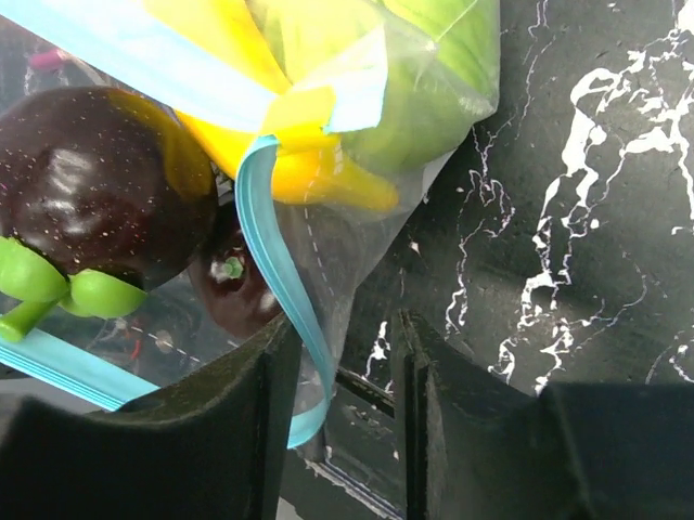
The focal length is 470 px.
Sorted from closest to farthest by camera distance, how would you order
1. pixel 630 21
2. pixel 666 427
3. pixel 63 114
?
pixel 666 427 → pixel 63 114 → pixel 630 21

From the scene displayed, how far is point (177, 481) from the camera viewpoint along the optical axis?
56mm

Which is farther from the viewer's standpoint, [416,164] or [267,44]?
[416,164]

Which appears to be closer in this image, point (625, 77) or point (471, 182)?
point (625, 77)

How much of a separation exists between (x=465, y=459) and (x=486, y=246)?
218mm

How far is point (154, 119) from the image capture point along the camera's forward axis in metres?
0.140

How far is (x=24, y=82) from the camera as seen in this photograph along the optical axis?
0.455m

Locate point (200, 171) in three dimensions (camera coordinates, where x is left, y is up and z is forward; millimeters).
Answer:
(45, 27, 148)

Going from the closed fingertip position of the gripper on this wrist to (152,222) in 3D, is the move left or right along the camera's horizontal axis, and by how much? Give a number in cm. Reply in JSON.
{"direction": "left", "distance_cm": 5.3}

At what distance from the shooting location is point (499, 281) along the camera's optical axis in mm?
258

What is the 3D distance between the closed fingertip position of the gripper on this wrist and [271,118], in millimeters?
64

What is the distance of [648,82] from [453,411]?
0.715ft

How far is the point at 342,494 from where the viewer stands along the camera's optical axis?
0.333 metres

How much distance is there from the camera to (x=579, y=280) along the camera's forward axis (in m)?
0.237

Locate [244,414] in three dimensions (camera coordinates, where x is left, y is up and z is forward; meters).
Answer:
(0.018, -0.027, 0.083)

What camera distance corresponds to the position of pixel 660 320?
221mm

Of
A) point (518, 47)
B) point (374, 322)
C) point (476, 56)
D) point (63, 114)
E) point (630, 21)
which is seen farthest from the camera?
point (374, 322)

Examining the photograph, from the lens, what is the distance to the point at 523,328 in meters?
0.255

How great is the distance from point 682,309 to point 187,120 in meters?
0.230

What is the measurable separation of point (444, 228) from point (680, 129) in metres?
0.123

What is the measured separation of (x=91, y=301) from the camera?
130mm

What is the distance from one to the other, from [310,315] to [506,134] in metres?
0.167

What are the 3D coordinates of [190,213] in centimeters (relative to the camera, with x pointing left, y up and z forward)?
(4.6, 1.4, 14.3)

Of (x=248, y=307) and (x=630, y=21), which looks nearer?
(x=248, y=307)

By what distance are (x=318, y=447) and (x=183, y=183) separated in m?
0.254

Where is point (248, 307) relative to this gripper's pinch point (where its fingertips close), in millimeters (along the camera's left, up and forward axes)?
(33, 3, 12)

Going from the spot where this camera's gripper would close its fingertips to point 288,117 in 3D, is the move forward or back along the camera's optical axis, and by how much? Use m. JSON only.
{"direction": "back", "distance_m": 0.031}
